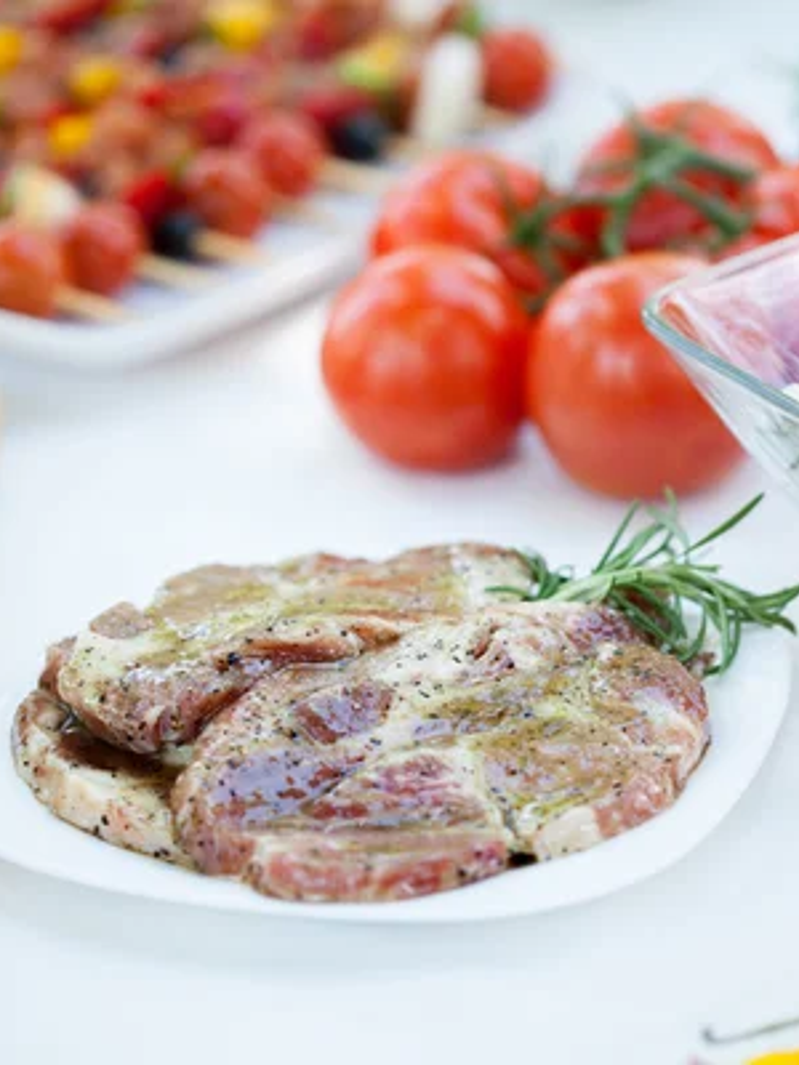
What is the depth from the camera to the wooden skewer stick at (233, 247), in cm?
107.7
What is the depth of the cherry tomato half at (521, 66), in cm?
121.6
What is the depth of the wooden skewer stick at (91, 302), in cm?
102.6
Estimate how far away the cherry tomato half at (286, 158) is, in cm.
112.6
